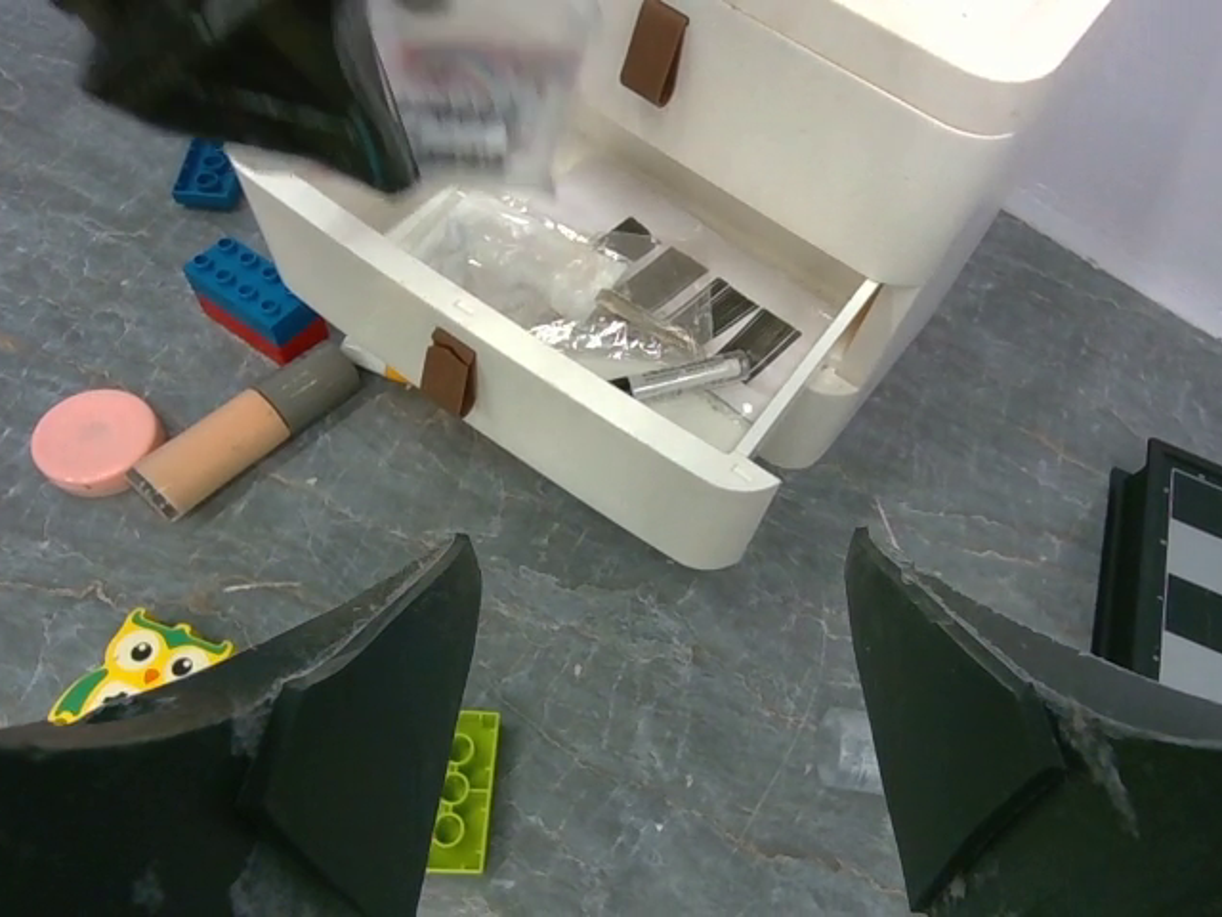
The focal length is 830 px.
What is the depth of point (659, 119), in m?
0.349
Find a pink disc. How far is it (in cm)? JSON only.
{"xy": [98, 430], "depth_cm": 40.1}
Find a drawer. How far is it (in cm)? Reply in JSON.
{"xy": [653, 463], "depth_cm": 30.1}
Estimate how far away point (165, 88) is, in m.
0.190
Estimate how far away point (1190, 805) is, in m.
0.051
